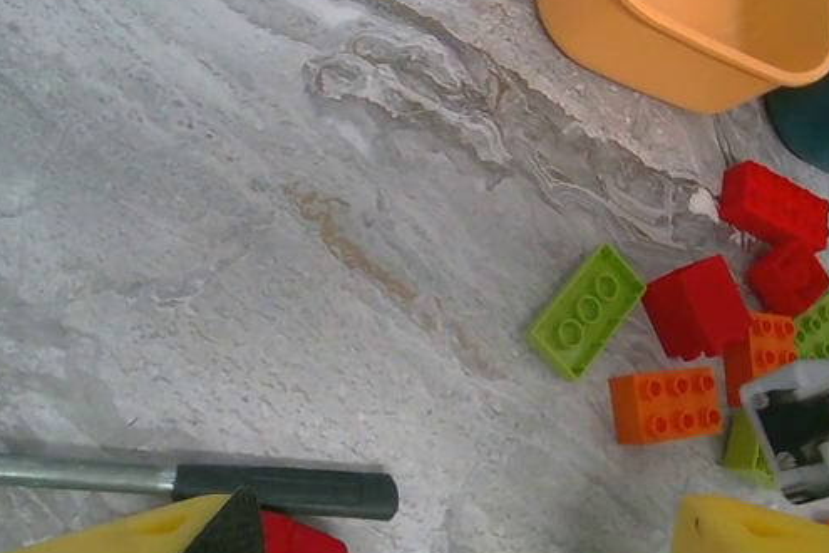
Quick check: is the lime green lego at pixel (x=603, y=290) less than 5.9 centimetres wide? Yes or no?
yes

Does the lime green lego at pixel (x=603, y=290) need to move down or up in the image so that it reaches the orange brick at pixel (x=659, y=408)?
down

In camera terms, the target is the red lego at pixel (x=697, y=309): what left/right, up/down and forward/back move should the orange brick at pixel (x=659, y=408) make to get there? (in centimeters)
2 centimetres right / 5 centimetres up / 1 centimetre forward

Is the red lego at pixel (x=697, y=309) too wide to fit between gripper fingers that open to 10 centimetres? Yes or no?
no

